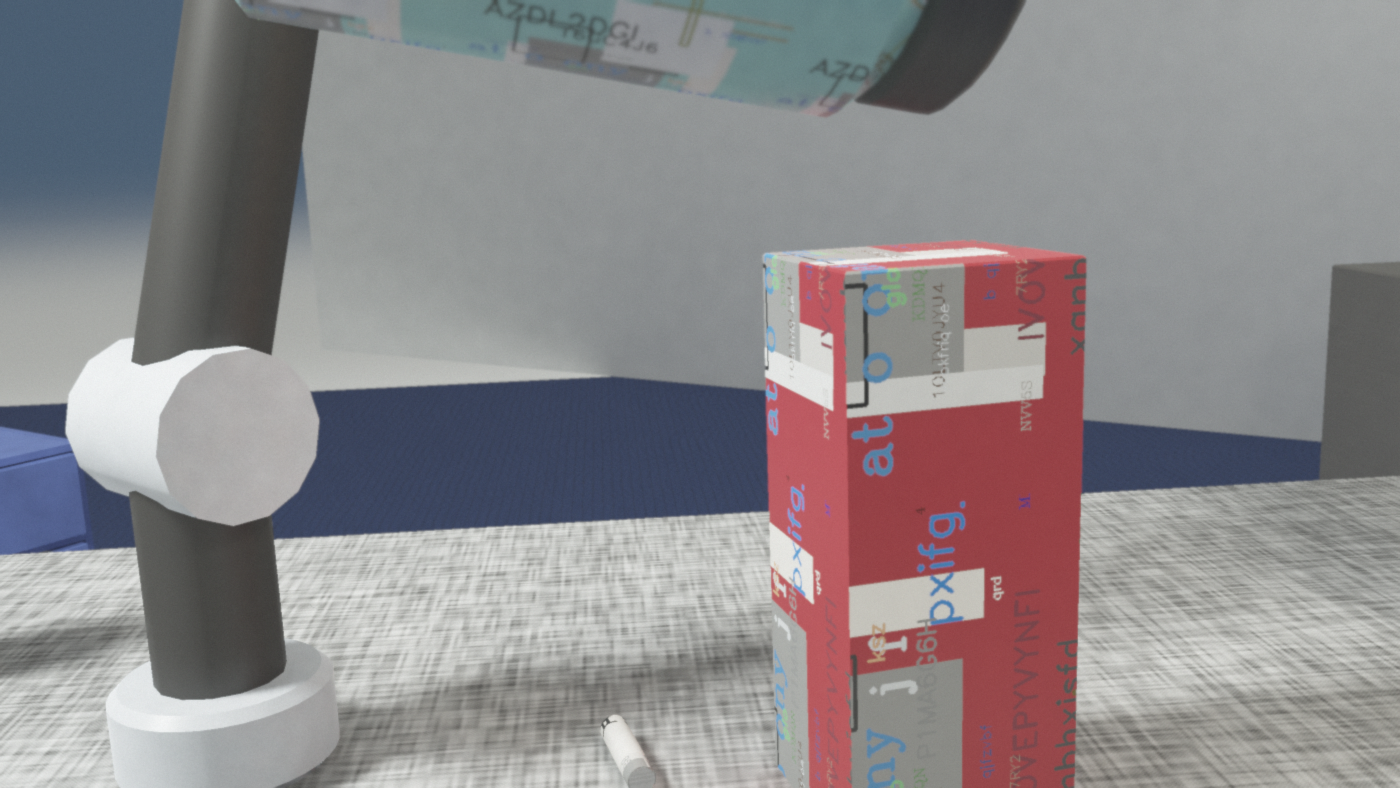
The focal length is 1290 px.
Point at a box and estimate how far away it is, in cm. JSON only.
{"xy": [925, 513], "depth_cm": 38.7}
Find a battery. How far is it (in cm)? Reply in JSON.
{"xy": [627, 753], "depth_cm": 46.2}
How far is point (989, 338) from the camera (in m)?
0.382
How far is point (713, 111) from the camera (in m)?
4.613
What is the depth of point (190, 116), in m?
0.444
